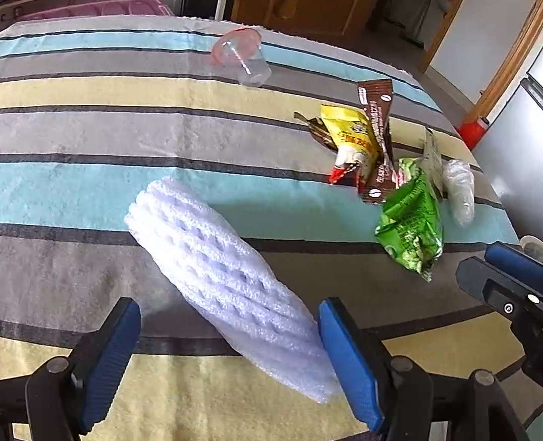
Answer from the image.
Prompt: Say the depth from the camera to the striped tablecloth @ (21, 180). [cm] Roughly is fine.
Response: It's roughly 13 centimetres from the lens.

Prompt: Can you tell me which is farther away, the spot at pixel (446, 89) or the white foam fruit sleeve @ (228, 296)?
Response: The spot at pixel (446, 89) is more distant.

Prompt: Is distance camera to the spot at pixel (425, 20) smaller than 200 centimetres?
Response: Nope

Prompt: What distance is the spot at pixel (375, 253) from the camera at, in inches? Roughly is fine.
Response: The depth is 7 inches.

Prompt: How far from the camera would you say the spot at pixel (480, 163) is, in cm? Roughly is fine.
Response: Depth: 71 centimetres.

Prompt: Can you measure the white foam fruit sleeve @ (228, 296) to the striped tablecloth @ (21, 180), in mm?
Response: About 136 millimetres.

